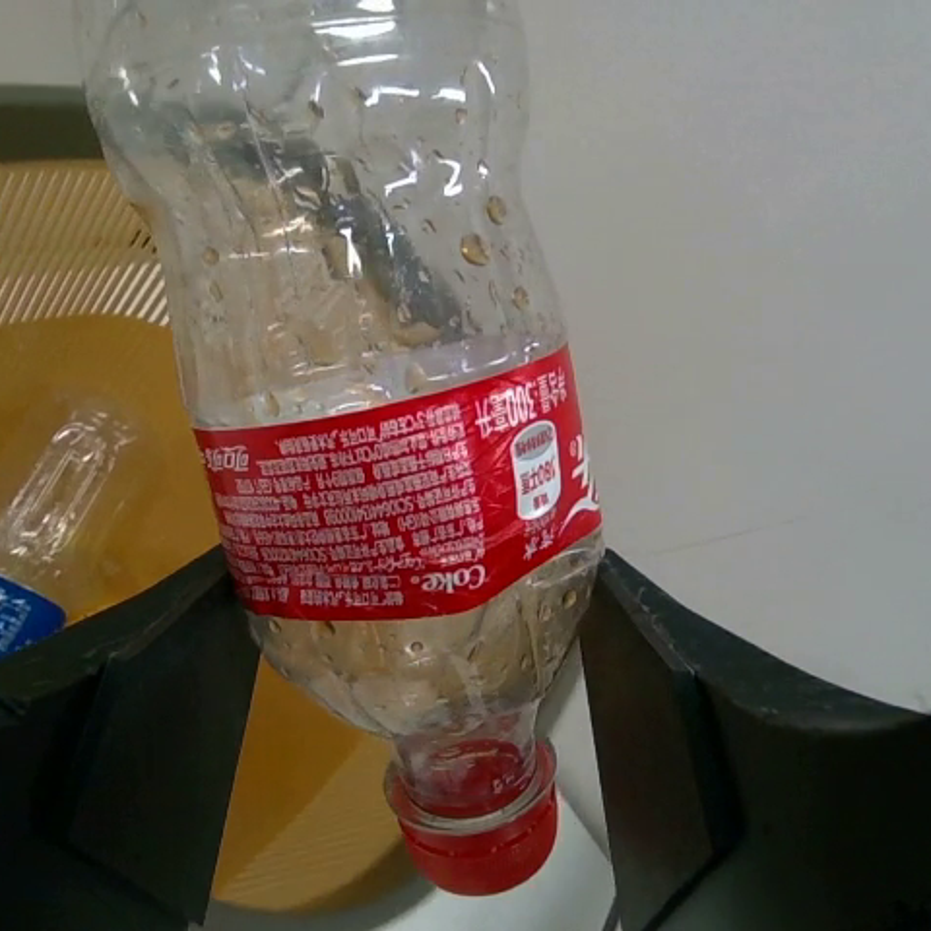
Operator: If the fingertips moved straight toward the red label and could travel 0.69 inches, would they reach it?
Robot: no
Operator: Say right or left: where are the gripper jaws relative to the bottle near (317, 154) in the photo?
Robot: right
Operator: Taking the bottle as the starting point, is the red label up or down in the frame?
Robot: down
